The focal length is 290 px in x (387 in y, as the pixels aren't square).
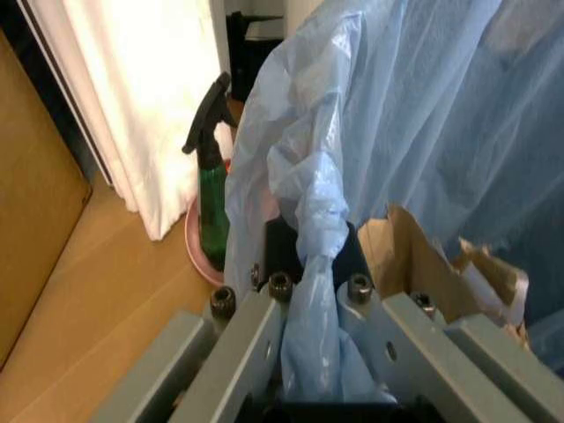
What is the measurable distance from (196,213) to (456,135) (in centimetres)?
42.6

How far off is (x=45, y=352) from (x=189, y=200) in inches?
10.83

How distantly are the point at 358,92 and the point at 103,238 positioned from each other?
1.711 ft

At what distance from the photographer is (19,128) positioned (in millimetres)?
414

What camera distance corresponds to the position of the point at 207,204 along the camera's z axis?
16.29 inches

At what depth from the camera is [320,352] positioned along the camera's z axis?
0.265ft

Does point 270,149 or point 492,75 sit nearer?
point 270,149

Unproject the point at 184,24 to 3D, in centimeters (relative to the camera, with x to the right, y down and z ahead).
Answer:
(-13.2, -19.7, 39.4)

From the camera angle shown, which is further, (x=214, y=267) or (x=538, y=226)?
(x=214, y=267)

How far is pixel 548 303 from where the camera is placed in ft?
0.648

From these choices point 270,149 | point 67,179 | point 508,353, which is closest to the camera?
point 508,353

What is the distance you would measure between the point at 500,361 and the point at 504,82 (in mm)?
171

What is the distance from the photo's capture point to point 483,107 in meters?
0.192

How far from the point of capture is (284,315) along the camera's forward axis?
0.094 meters

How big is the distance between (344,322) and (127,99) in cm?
40.1

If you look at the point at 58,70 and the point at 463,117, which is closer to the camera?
the point at 463,117

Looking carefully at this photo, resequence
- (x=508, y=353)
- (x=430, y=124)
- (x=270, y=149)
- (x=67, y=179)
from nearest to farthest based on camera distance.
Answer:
1. (x=508, y=353)
2. (x=270, y=149)
3. (x=430, y=124)
4. (x=67, y=179)

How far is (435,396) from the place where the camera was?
65mm

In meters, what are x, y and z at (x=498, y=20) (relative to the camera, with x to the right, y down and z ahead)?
(0.126, -0.083, 0.163)

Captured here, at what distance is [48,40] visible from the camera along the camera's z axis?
0.383 m

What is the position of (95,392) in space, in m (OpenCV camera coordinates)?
(-0.258, 0.188, 0.396)

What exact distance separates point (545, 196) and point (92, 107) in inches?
20.47

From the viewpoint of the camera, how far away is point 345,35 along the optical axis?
0.387 feet
